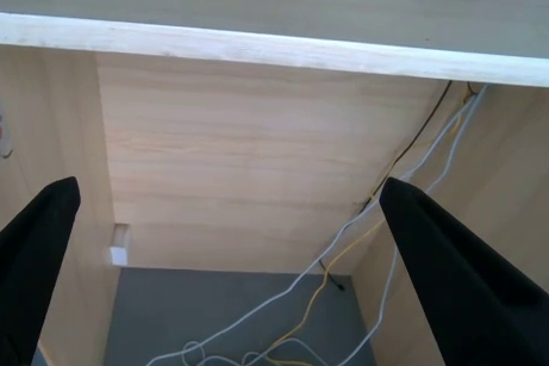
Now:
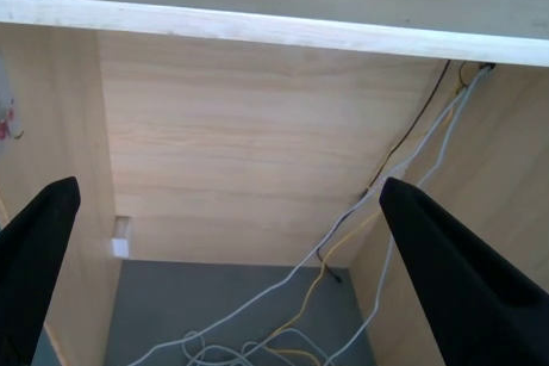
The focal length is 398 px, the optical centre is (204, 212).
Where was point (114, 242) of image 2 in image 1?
[112, 250]
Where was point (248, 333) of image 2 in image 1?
[249, 343]
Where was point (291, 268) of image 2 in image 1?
[294, 277]
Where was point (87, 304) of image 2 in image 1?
[84, 317]
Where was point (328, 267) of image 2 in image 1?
[330, 276]
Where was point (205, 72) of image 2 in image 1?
[205, 78]
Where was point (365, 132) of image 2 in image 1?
[370, 140]
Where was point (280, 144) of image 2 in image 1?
[282, 152]
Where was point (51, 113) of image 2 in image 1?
[44, 127]
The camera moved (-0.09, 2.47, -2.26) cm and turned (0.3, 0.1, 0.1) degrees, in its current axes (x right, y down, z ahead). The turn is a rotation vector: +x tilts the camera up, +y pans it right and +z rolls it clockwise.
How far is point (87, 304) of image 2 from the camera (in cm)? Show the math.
Match in image 1: (84, 317)
Lens distortion: small
Corrected for the turn = (84, 317) rotated by (-0.3, -0.1, -0.1) degrees = (83, 319)
Shift in y = 319 - 304 = 15 px
Pixels from centre = 319 - 212 = 107 px
Depth = (focal length * move down - pixels from centre * move ahead) / shift = (398 * 2.47 - 107 * (-2.26)) / 15 = (983.06 - (-241.82)) / 15 = 1224.88 / 15 = 81.7 cm
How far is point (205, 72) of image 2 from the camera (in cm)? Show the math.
Match in image 1: (205, 78)
Lens distortion: small
Corrected for the turn = (205, 78) rotated by (-0.3, -0.1, -0.1) degrees = (204, 80)
Shift in y = 80 - 72 = 8 px, too small to triangulate
Depth by eye ≈ 76.0 cm
